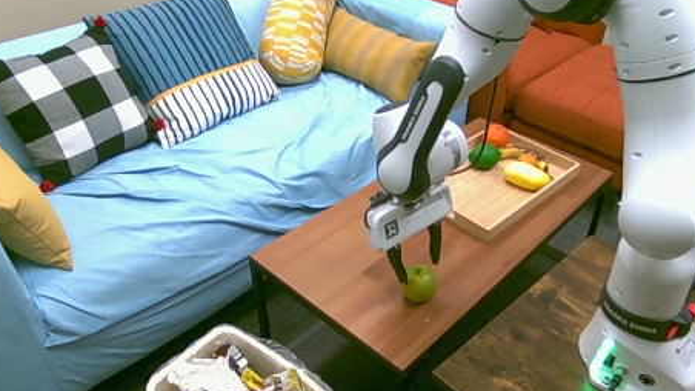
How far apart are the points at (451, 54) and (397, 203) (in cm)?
34.0
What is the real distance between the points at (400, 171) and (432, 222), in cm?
26.6
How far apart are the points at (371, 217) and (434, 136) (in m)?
0.248
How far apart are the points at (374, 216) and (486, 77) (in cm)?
34.2
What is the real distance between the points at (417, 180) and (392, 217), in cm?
18.0
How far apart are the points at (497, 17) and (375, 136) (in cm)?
33.6
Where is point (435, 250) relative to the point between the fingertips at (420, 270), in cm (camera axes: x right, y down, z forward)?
3.1, -4.0, 0.1
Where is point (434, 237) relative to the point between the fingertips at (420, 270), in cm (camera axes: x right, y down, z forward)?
2.7, -6.5, -0.8
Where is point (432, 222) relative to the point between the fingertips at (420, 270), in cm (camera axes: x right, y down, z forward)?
2.3, -9.7, -1.9
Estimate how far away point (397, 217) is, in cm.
113.9
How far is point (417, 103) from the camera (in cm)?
92.2
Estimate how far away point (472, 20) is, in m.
0.857
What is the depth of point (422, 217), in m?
1.176
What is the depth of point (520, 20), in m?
0.845
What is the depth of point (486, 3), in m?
0.835
